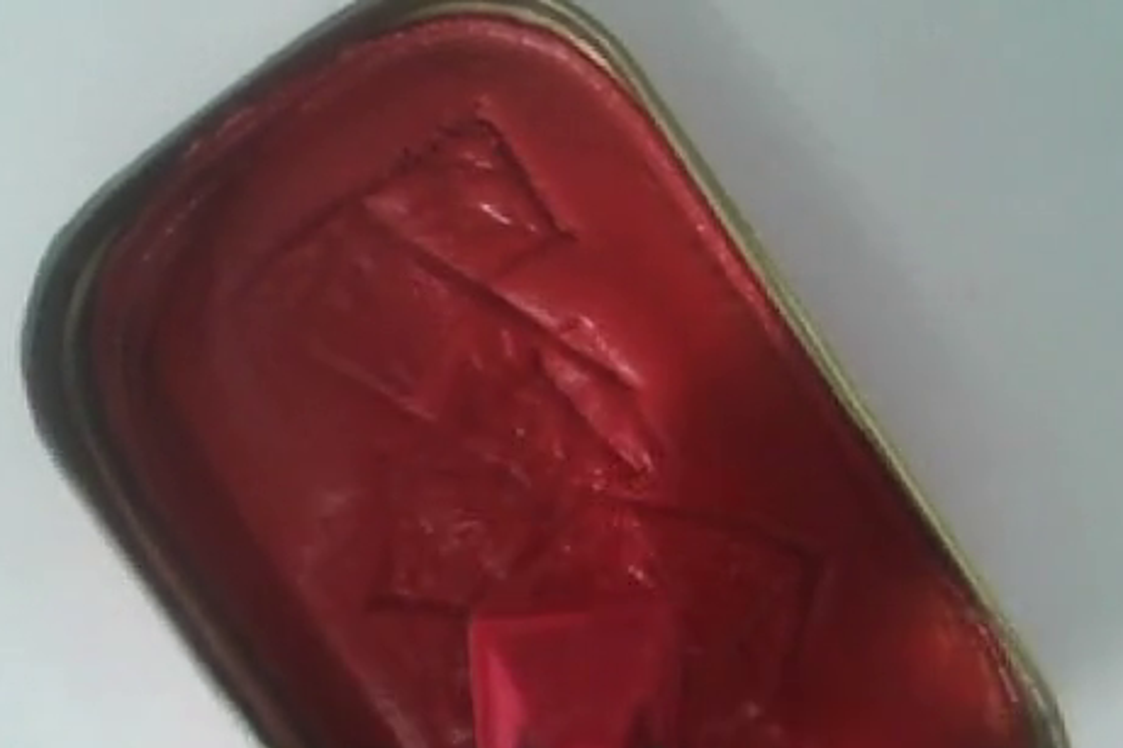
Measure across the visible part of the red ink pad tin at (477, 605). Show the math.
Actual size ≈ 9.3 cm
Edge pixels: (273, 747), (830, 361)
Apparent size = sqrt((830 - 273)^2 + (747 - 361)^2) = 678 px
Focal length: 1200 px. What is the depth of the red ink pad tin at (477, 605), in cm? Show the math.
Distance from the camera = focal length * actual size / apparent size = 1200 * 9.3 / 678 = 16.5 cm
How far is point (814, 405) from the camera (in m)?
0.16
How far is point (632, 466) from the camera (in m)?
0.16
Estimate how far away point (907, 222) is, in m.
0.17
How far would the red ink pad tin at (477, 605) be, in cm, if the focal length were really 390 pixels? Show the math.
Distance from the camera = focal length * actual size / apparent size = 390 * 9.3 / 678 = 5.3 cm
